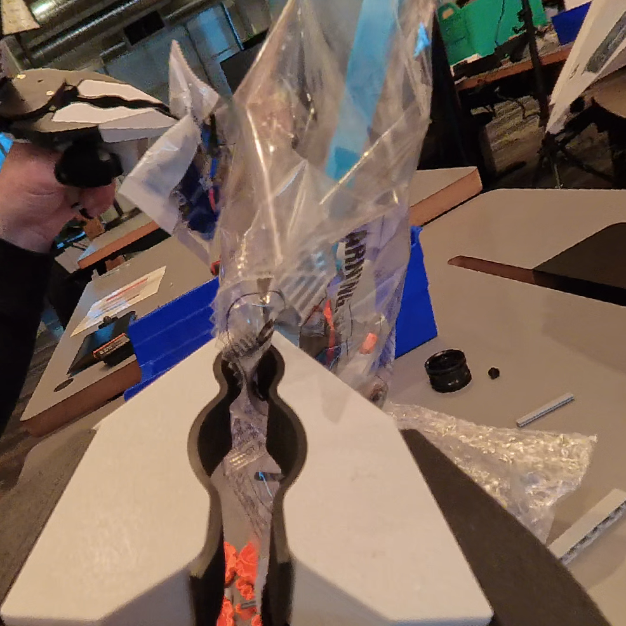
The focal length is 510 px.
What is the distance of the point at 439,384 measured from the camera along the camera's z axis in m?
0.41

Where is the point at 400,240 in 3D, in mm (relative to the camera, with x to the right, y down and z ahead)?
(21, -16, 137)

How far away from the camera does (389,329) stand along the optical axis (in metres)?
0.15

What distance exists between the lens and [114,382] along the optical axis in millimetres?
689

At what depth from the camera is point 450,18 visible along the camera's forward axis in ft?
9.80

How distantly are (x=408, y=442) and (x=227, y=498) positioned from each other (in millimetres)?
329

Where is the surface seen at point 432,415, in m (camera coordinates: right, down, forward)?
(0.070, 0.066, 0.314)

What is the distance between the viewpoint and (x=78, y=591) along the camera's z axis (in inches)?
2.30

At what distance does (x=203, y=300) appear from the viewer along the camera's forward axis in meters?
0.60

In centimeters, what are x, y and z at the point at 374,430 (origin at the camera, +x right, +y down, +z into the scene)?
(1.1, 2.3, 9.5)

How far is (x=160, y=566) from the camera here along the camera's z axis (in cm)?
6.3

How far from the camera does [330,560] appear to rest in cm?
6.7

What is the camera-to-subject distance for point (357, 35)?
13.0 cm
